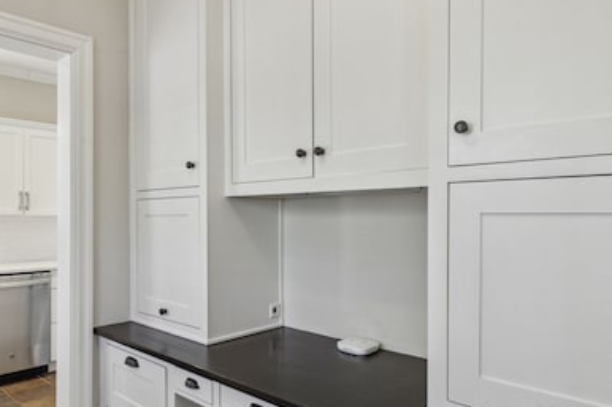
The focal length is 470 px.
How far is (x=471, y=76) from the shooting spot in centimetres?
118

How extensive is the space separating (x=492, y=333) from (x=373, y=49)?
2.94ft

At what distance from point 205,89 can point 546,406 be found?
4.99ft

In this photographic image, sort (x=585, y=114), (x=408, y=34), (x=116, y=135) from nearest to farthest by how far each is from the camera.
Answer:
(x=585, y=114)
(x=408, y=34)
(x=116, y=135)

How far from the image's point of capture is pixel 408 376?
1.56 metres

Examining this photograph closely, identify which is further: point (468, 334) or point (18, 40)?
point (18, 40)

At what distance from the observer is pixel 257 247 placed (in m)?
2.05

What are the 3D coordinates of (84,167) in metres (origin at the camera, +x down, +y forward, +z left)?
(-0.17, 2.04, 1.01)

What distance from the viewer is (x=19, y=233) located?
13.0 ft

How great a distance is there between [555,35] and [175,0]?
5.00 feet

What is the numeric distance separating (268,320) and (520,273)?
1.24 metres

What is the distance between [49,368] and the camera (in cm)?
367

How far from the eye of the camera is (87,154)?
2.05 meters

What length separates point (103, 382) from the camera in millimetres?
2059

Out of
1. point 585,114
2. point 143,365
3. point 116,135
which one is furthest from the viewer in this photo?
point 116,135

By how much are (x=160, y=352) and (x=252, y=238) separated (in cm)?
61

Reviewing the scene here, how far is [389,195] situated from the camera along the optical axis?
1851 mm

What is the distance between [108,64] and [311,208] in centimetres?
119

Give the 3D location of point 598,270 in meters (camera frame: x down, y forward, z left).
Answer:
(0.14, 1.02, -0.58)

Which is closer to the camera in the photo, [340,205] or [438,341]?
[438,341]

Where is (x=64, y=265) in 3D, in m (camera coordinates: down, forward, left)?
(0.28, 2.04, 1.11)

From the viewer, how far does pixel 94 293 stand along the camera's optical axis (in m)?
2.07
